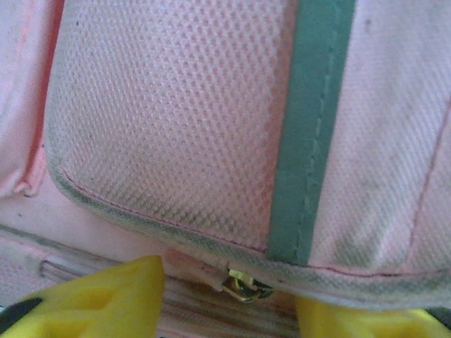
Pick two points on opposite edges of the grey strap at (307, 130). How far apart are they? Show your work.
True span: about 1.1 cm
Edge pixels: (283, 127), (332, 133)
Apparent span = sqrt((332 - 283)^2 + (133 - 127)^2) = 49 px
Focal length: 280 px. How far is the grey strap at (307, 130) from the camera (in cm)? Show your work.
Distance = focal length * true span / apparent span = 280 * 1.1 / 49 = 6.3 cm
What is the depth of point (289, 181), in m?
0.066
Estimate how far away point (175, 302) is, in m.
0.106
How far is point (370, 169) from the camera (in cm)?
6.3
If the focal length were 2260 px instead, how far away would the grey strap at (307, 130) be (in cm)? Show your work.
Distance = focal length * true span / apparent span = 2260 * 1.1 / 49 = 50.7 cm
